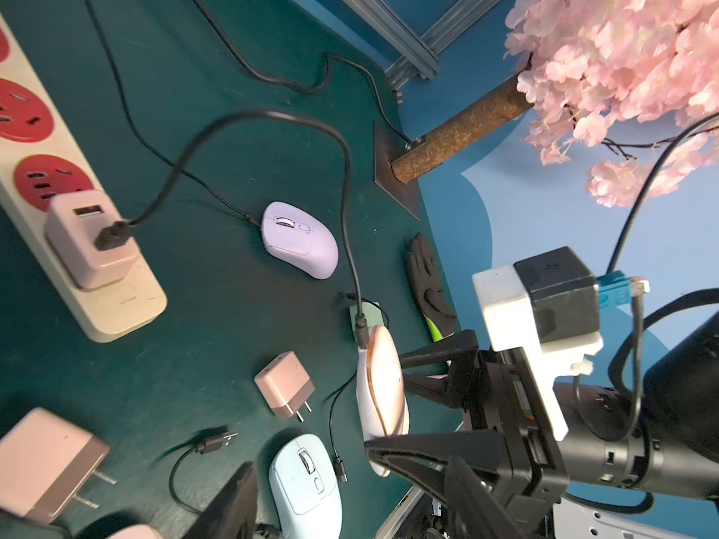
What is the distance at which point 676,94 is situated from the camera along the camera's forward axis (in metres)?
0.338

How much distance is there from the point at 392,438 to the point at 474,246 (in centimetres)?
55.6

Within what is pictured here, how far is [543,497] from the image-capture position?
0.492 ft

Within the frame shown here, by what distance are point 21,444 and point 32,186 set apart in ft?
0.444

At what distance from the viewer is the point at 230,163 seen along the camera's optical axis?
318 millimetres

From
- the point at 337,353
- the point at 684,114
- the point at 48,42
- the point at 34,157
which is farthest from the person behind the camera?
the point at 684,114

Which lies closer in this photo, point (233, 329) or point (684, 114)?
point (233, 329)

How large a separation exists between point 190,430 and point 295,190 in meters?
0.264

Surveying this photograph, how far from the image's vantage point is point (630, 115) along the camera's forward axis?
0.376 m

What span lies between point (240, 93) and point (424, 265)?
36.7cm

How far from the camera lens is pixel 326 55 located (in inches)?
20.28

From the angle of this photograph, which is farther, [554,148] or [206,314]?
[554,148]

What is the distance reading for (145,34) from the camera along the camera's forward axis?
28.8 centimetres

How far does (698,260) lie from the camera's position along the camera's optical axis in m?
0.479

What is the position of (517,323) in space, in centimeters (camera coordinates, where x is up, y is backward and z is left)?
(-2.4, -14.0, -7.3)

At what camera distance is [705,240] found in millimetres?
474

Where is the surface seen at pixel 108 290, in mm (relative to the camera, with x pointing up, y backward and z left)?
(-13, -188, 161)

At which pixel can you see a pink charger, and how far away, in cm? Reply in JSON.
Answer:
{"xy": [90, 243], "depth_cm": 15.2}
